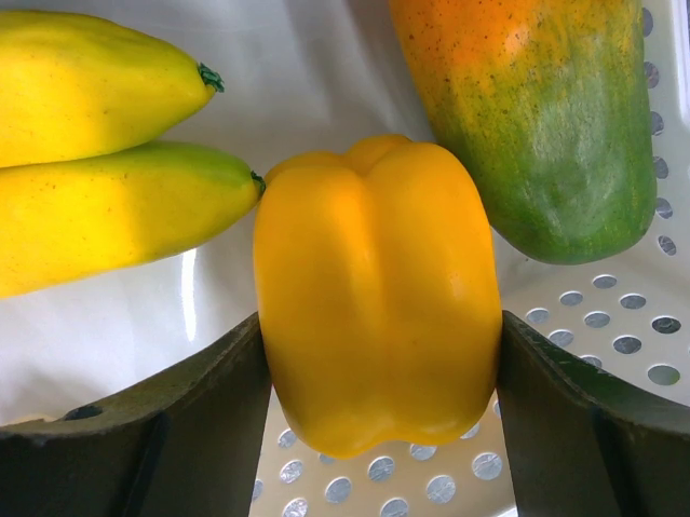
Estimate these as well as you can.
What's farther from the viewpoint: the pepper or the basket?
Of the two, the pepper and the basket, the farther is the basket.
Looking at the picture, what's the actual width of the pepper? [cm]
The pepper has a width of 5.9 centimeters.
